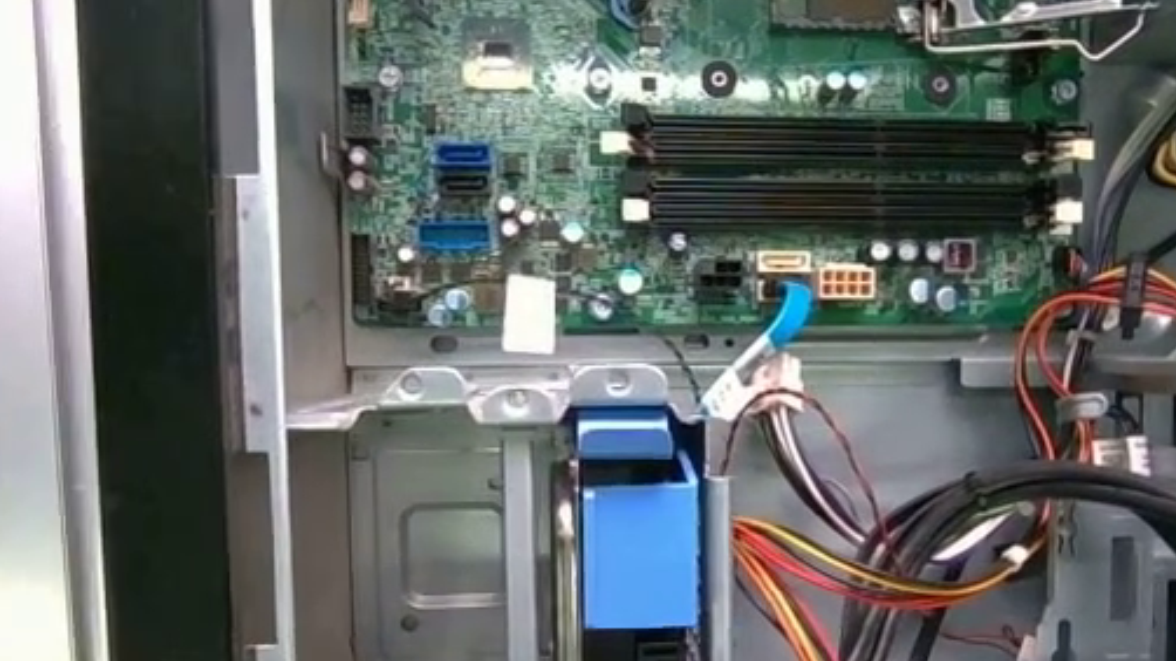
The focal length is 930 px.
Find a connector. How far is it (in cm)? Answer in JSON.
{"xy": [839, 280], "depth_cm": 30.3}
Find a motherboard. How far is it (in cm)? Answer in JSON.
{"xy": [636, 80], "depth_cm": 30.1}
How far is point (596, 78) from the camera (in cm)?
29.7
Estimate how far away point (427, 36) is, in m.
0.294
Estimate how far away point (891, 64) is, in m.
0.309
